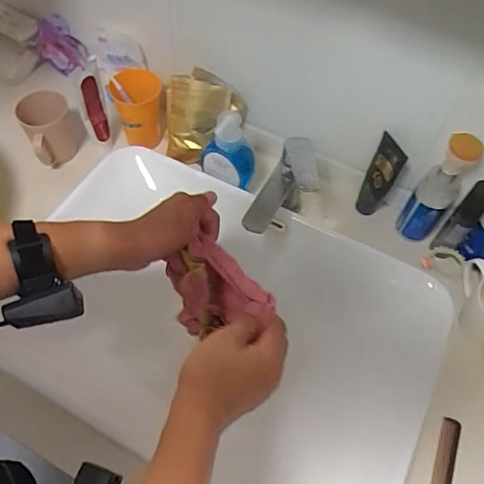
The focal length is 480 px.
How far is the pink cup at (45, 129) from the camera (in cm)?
78.0
